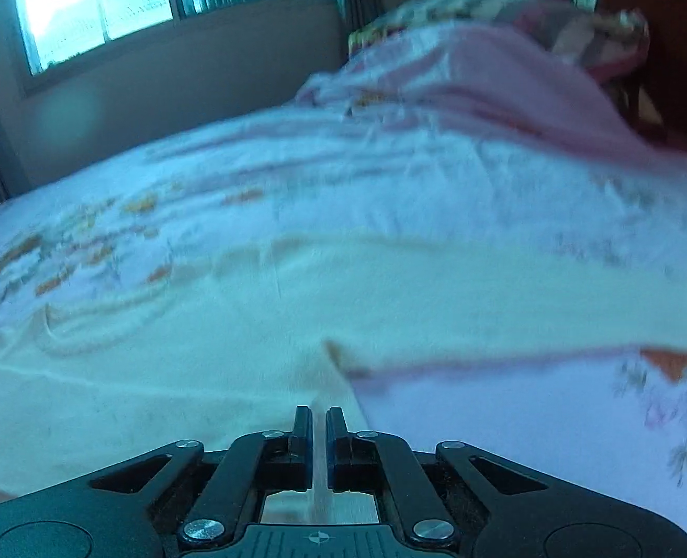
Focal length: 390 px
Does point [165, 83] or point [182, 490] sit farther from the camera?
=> point [165, 83]
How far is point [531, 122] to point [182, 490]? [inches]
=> 27.0
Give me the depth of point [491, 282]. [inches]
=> 11.1
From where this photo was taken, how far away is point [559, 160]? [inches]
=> 19.5
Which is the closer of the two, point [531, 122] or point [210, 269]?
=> point [210, 269]
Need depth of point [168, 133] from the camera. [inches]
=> 62.7
